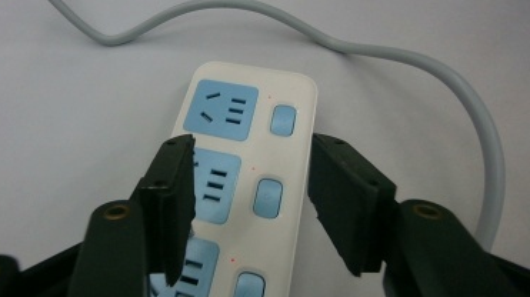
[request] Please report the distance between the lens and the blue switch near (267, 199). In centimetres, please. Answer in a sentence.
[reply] From the lens, the blue switch near (267, 199) is about 14.5 centimetres away.
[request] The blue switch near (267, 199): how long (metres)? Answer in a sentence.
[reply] The actual length of the blue switch near (267, 199) is close to 0.017 metres.
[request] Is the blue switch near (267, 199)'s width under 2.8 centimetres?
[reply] yes
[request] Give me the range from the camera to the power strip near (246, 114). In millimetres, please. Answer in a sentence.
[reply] From the lens, the power strip near (246, 114) is about 165 millimetres away.
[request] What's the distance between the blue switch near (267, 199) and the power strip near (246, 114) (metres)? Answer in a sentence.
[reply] The power strip near (246, 114) lies at a distance from the blue switch near (267, 199) of about 0.046 metres.
